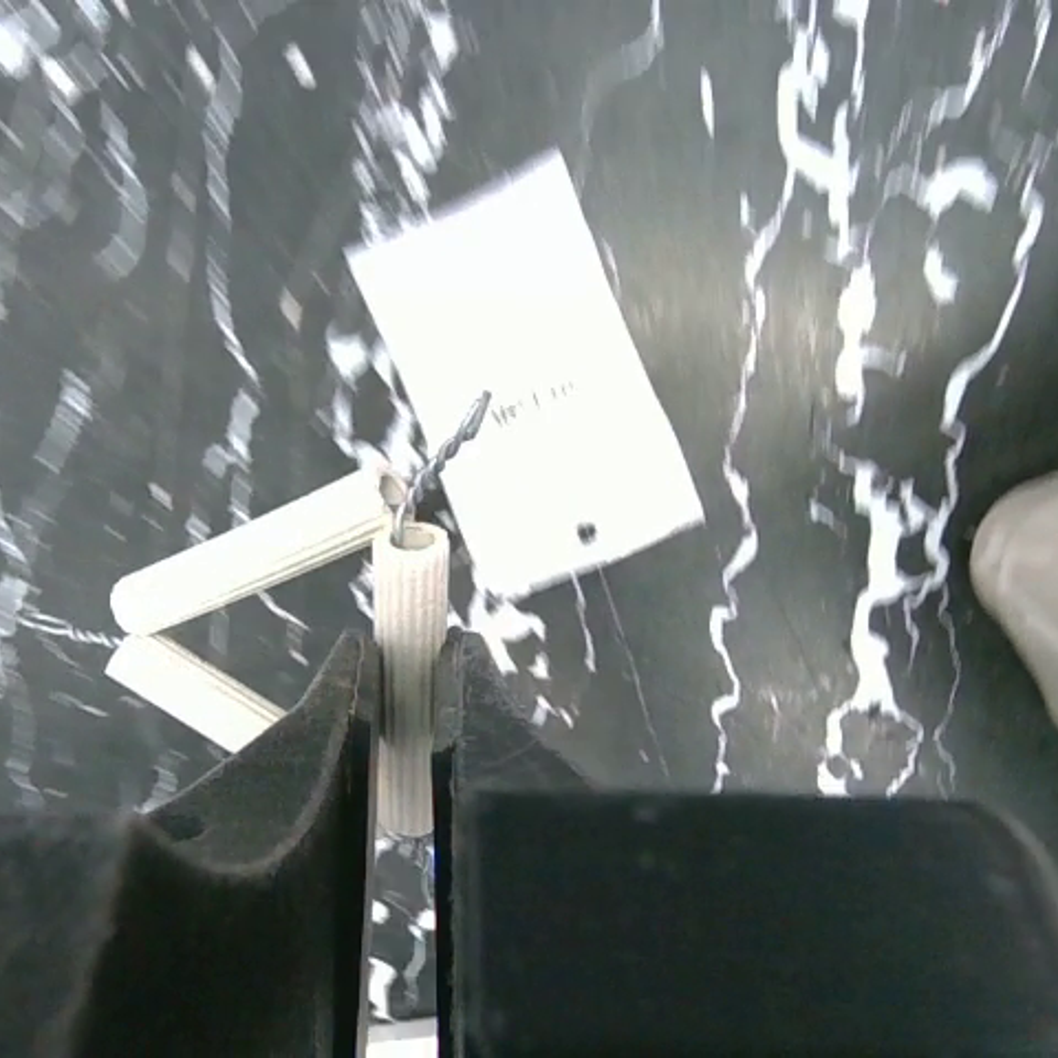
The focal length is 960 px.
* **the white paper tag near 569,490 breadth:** 5.7 centimetres
